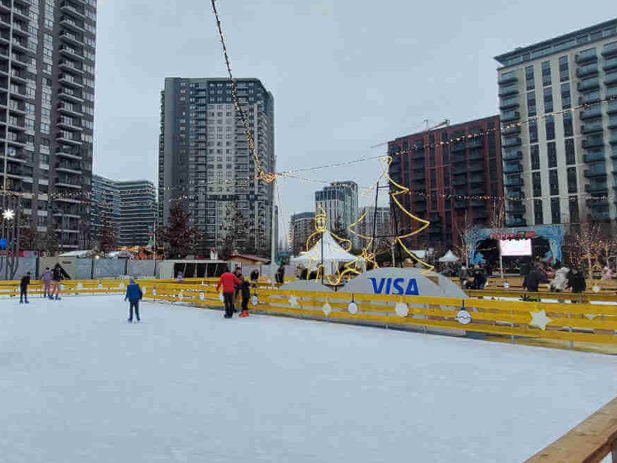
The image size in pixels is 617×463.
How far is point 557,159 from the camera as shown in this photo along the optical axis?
78067 mm

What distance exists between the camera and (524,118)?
79369 mm

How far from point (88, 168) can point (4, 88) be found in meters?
16.6

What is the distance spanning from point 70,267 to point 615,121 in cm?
7433

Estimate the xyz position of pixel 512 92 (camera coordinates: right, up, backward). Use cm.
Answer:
(3018, 2162, -8330)

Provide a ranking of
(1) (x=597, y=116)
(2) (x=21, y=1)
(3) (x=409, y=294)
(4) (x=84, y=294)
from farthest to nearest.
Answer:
(1) (x=597, y=116) > (2) (x=21, y=1) > (4) (x=84, y=294) > (3) (x=409, y=294)

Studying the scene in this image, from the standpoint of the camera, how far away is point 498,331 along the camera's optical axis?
10983mm

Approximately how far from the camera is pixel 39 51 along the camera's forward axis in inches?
2392

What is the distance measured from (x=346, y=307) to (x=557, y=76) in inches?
3117

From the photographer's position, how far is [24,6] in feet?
193

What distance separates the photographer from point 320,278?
19.6 m

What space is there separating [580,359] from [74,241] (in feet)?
218

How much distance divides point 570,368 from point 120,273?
97.9ft

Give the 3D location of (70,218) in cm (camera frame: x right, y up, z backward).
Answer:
(-3446, 186, -6354)

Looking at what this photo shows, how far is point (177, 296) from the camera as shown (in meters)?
19.9

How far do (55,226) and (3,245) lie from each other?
39.1m

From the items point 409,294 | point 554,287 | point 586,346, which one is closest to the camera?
point 586,346

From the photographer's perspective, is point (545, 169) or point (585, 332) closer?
point (585, 332)

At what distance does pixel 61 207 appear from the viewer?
2466 inches

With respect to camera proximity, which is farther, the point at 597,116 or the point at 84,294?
the point at 597,116

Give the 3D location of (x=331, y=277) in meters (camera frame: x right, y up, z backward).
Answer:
(0.77, -2.07, -22.29)

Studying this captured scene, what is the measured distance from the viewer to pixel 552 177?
256ft

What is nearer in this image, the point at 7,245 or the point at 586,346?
the point at 586,346
